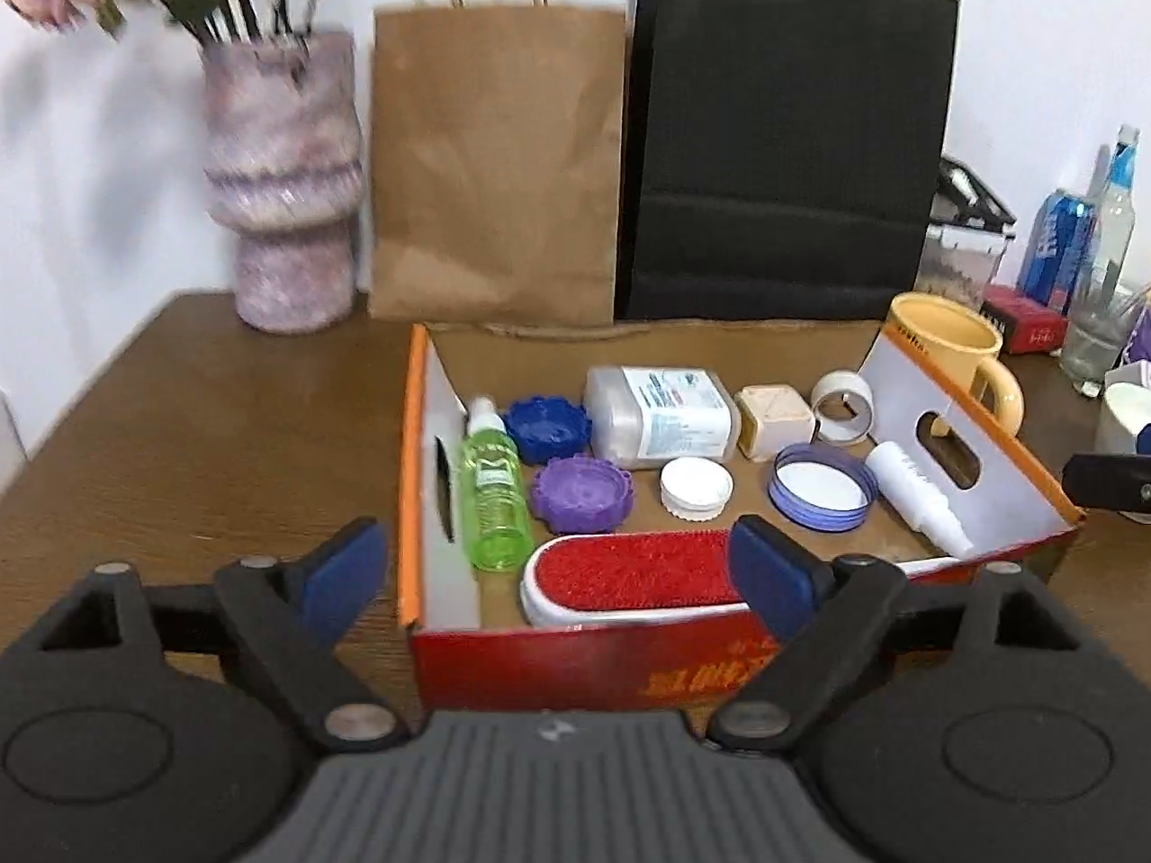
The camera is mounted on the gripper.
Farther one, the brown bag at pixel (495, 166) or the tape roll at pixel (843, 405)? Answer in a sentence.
For the brown bag at pixel (495, 166) versus the tape roll at pixel (843, 405), the deeper object is the brown bag.
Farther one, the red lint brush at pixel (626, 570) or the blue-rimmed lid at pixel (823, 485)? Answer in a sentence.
For the red lint brush at pixel (626, 570) versus the blue-rimmed lid at pixel (823, 485), the deeper object is the blue-rimmed lid.
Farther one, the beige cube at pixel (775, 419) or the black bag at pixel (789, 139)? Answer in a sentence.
For the beige cube at pixel (775, 419) versus the black bag at pixel (789, 139), the deeper object is the black bag.
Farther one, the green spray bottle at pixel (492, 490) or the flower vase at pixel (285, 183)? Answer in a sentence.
For the green spray bottle at pixel (492, 490) versus the flower vase at pixel (285, 183), the deeper object is the flower vase.
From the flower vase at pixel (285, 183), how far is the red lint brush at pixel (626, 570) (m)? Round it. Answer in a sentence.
Taking depth into account, the flower vase at pixel (285, 183) and the red lint brush at pixel (626, 570) are 0.37 m apart.
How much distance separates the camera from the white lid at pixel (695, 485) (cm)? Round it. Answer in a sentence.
Looking through the camera, the white lid at pixel (695, 485) is about 37 cm away.
